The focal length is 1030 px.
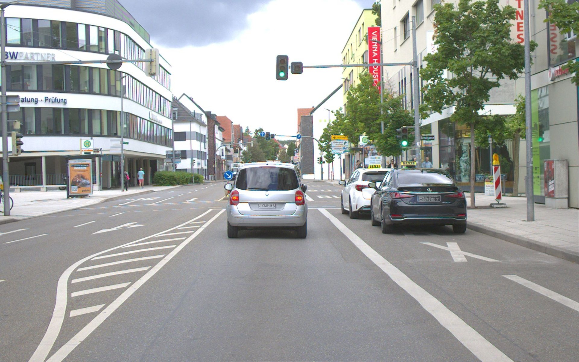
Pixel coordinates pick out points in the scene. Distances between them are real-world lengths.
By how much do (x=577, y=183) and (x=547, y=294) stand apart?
18.0 m

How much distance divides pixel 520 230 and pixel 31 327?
1457 centimetres

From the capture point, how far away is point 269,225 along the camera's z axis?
2052cm

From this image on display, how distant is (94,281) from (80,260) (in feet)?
11.8

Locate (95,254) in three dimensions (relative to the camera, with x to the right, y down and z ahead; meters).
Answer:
(-3.23, 1.29, 17.36)

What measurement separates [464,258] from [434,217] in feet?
17.2

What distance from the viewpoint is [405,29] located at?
7252cm

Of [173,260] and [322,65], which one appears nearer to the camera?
[173,260]

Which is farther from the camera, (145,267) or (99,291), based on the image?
(145,267)

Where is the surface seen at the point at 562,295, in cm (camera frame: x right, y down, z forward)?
(321, 136, 1204)

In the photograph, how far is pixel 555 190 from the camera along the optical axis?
30.2 meters

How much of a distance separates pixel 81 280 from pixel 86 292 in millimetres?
1381

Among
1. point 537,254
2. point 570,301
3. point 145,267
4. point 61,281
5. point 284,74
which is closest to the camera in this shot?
point 570,301

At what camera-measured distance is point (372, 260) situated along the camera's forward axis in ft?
53.9

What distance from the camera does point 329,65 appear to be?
4325 centimetres

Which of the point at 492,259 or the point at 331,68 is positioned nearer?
the point at 492,259

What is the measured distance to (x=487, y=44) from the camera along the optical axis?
30500mm

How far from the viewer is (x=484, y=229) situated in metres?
23.5

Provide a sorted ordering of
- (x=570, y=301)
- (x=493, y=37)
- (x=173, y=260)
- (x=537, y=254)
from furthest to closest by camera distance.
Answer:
(x=493, y=37)
(x=537, y=254)
(x=173, y=260)
(x=570, y=301)

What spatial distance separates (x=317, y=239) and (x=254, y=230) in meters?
1.30

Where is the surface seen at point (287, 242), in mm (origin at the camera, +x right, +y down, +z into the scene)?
(5, 1247, 19983)

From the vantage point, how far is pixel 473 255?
17.3 meters

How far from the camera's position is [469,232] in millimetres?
22803
